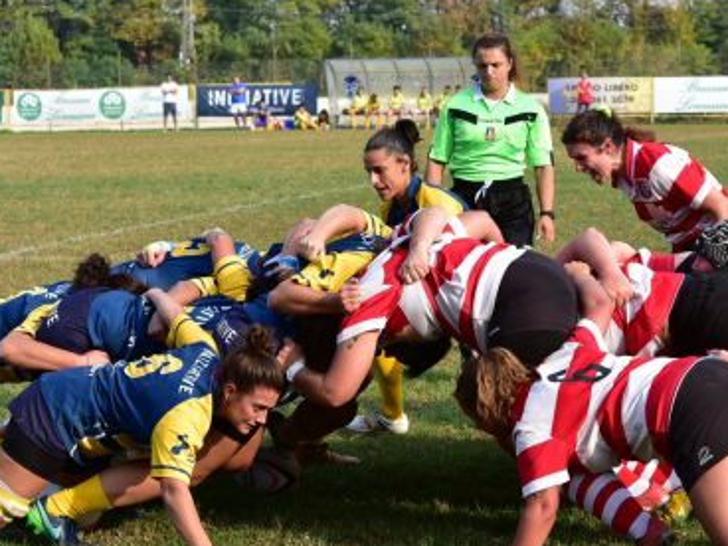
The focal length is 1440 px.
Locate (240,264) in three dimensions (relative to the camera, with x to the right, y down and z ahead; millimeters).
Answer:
(-526, -38, 6157)

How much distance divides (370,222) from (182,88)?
42573 mm

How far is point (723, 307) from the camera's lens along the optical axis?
5.17 metres

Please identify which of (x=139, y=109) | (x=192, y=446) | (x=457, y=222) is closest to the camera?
(x=192, y=446)

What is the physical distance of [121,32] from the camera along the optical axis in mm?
79592

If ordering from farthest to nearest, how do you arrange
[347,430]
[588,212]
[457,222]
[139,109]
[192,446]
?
[139,109] > [588,212] > [347,430] > [457,222] > [192,446]

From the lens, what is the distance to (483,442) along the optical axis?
23.1ft

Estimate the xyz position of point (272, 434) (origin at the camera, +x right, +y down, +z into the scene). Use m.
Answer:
(-0.41, 0.72, 6.41)

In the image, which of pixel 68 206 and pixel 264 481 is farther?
pixel 68 206

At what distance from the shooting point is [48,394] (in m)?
5.26

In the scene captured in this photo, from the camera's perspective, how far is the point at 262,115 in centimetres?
4664

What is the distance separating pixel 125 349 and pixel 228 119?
1720 inches

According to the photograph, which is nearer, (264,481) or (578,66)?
(264,481)

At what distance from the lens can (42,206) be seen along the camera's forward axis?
18.4 meters

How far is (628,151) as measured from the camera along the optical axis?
6.64 meters

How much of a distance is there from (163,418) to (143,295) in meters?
1.03

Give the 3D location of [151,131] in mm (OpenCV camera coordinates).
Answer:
(-6379, -4251, 43616)

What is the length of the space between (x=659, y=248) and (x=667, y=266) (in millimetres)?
7812

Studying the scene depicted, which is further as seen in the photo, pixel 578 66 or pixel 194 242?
pixel 578 66

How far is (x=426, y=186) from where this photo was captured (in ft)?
21.8

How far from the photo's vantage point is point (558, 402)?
15.5ft

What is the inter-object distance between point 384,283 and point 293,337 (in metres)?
0.54

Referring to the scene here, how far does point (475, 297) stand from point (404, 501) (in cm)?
122
